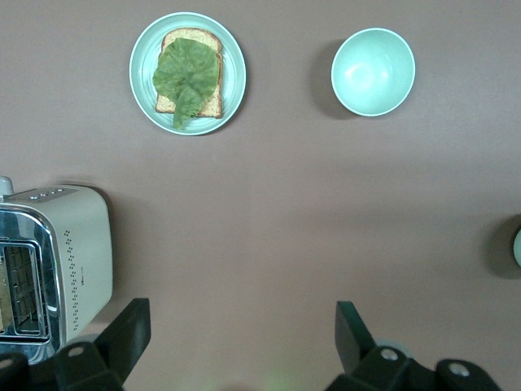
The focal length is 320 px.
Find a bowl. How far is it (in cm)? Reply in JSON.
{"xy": [373, 69], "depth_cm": 54.5}
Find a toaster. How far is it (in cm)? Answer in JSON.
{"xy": [54, 227], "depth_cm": 44.6}
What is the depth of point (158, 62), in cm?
53.0
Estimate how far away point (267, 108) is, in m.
0.569
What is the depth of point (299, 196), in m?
0.602
